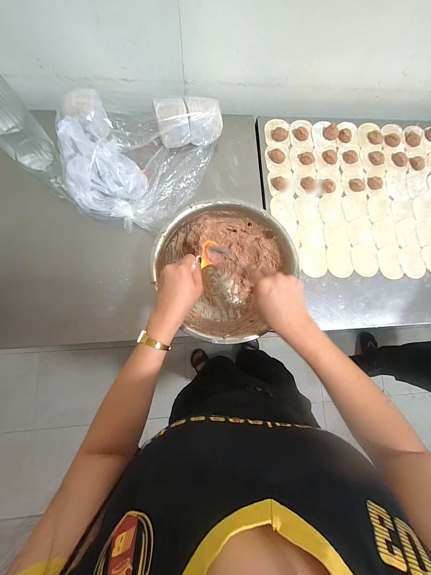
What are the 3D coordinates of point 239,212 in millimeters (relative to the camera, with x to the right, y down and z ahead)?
(52, -159, 476)

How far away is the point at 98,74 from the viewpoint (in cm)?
57.3

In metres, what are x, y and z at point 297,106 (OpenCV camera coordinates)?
(0.239, -0.522, 0.652)

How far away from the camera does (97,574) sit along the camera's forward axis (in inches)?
5.38

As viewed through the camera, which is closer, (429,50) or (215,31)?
(215,31)

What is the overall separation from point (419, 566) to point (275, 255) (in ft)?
1.41

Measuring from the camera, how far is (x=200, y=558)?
0.423ft

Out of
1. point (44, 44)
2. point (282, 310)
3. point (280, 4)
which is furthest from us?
point (44, 44)

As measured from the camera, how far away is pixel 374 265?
581mm

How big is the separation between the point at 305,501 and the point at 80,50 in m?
0.94

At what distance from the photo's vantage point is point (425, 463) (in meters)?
0.24

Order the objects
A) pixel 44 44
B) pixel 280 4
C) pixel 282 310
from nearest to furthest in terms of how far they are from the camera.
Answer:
pixel 282 310, pixel 280 4, pixel 44 44

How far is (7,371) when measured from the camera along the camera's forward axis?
119.1cm

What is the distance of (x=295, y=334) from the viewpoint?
295mm

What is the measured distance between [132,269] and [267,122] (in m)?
0.56

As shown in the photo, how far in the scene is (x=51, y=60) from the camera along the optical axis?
21.25 inches

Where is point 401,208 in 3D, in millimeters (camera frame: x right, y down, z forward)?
(529, -222, 620)

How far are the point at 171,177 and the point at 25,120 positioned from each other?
300 millimetres

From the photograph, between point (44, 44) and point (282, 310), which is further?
point (44, 44)

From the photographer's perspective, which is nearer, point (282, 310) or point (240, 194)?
point (282, 310)

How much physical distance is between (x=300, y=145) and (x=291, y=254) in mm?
380

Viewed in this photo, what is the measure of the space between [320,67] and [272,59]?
0.446 feet

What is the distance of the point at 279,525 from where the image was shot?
140 mm
